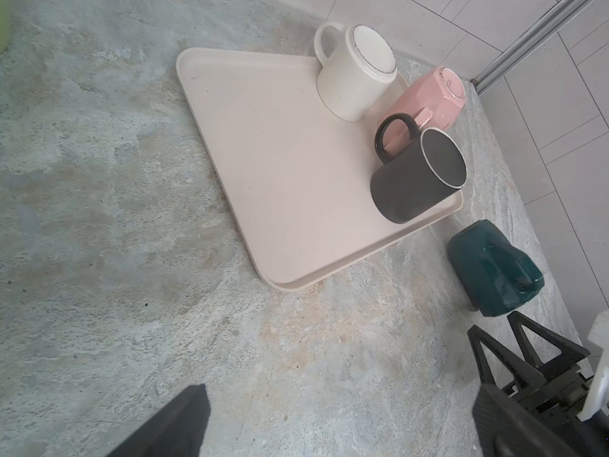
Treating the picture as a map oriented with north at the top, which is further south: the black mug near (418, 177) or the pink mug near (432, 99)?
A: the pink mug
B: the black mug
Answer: B
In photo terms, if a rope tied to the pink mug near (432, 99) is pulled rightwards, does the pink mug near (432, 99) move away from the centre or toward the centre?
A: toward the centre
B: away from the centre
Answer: B
